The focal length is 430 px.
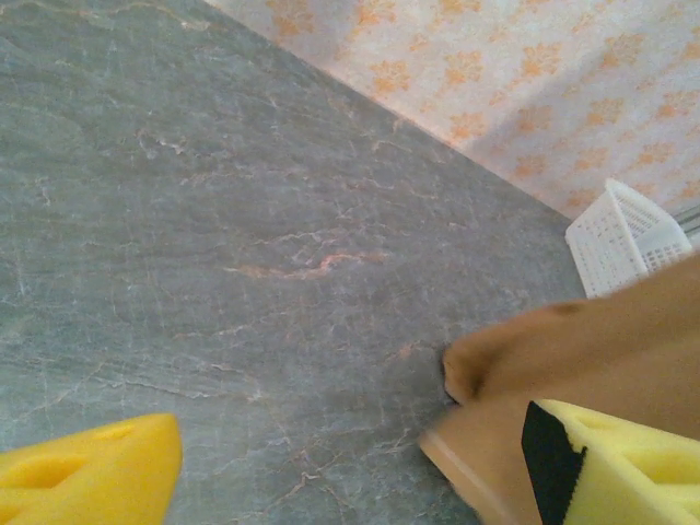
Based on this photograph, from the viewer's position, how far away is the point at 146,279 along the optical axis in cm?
30.5

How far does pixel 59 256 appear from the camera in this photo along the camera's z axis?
0.280 metres

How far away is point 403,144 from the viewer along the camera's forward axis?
1.867ft

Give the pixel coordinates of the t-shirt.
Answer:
(569, 361)

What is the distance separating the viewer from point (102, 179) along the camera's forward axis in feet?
1.045

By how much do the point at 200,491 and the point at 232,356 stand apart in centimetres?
9.0

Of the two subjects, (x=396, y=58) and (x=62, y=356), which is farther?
(x=396, y=58)

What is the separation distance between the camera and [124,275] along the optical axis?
0.977 ft

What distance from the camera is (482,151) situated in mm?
661

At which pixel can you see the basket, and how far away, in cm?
(623, 235), 60.9 cm

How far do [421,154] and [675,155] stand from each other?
423 millimetres

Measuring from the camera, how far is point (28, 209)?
0.924 ft

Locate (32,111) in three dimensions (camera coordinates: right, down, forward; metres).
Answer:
(-0.228, -0.112, 0.311)

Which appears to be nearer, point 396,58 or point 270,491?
point 270,491

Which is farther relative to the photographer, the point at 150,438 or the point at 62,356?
the point at 62,356

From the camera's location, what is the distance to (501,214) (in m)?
0.638

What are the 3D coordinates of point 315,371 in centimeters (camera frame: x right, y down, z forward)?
(-2.4, 8.8, 35.0)

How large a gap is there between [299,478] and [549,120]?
0.573m

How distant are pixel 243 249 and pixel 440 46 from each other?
0.359 m
